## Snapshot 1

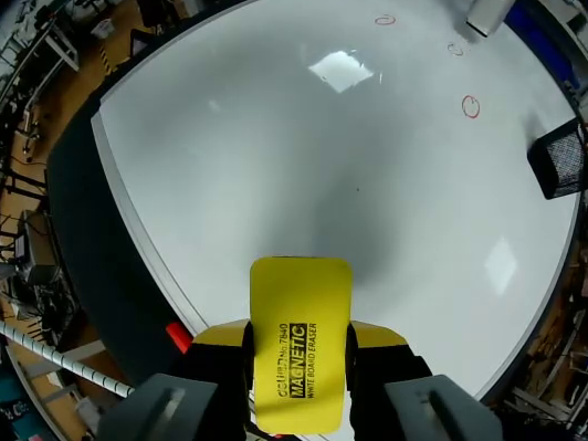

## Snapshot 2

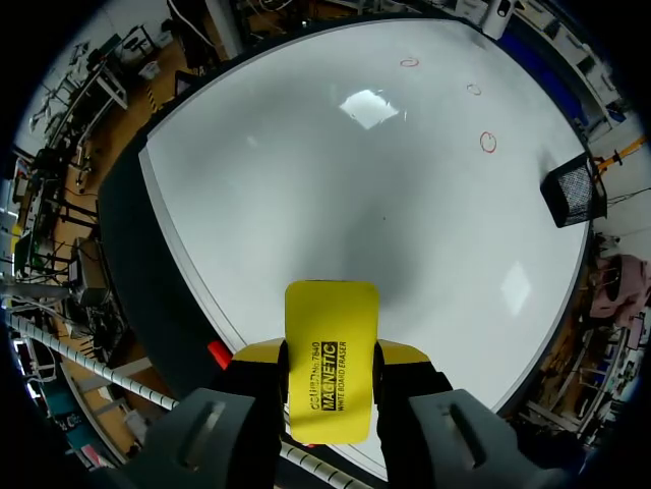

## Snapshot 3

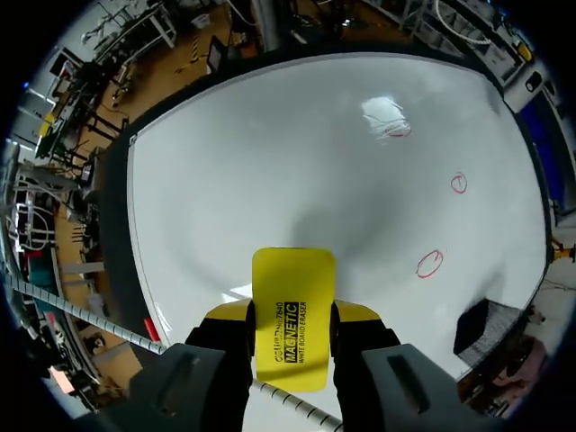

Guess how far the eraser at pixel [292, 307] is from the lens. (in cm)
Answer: Around 9.5cm.
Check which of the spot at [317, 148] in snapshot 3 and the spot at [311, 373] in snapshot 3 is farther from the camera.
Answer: The spot at [317, 148] in snapshot 3.
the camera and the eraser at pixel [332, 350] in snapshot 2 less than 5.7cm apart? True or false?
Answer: False.
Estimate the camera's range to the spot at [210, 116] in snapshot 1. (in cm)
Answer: Around 18.9cm.
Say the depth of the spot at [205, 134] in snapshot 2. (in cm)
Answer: Around 19.1cm.
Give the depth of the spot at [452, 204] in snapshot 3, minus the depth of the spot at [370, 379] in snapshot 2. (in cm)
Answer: 8.0cm.
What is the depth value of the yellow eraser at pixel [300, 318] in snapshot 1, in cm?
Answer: Around 9.5cm.
